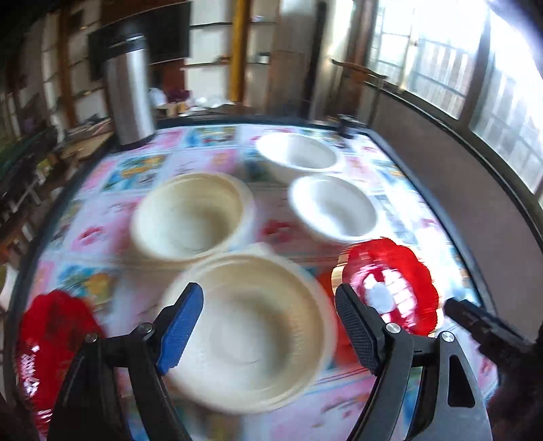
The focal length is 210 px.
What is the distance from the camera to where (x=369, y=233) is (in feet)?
0.774

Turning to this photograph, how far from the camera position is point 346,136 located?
539 mm

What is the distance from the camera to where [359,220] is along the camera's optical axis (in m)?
0.290

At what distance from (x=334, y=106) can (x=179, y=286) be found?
174.8 cm

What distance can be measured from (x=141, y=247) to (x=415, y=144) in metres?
1.518

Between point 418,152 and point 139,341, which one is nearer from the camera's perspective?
point 139,341

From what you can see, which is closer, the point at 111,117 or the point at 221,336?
the point at 221,336

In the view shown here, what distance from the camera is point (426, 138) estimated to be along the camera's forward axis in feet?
3.116

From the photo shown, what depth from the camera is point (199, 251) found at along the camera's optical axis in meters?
0.248

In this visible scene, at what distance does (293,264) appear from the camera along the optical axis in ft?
0.823

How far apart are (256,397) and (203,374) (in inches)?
2.47

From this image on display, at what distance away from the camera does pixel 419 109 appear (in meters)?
0.929

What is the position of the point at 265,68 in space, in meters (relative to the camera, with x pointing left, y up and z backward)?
(0.042, 1.633, -1.651)

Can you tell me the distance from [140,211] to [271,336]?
0.691 feet

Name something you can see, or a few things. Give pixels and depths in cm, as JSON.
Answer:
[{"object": "table", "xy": [400, 176], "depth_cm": 42.9}, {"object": "steel flask", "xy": [129, 92], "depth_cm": 32.5}]

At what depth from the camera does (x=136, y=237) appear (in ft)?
0.647

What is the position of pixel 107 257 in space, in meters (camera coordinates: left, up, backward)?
(0.226, -0.038, -0.225)

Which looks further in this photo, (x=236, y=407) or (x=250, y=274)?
(x=250, y=274)
